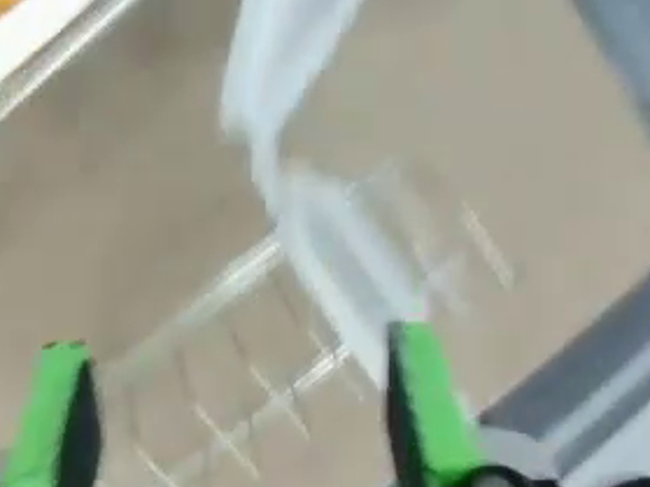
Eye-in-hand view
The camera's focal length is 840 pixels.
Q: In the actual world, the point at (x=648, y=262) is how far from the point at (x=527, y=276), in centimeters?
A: 10.7 cm
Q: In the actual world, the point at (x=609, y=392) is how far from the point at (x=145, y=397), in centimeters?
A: 146.6 cm
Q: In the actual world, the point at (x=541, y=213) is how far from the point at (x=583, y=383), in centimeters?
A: 129.6 cm
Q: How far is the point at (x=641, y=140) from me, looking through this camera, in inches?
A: 23.1 in
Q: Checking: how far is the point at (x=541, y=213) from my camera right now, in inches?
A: 22.9 in
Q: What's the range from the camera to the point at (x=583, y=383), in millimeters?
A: 1769 mm
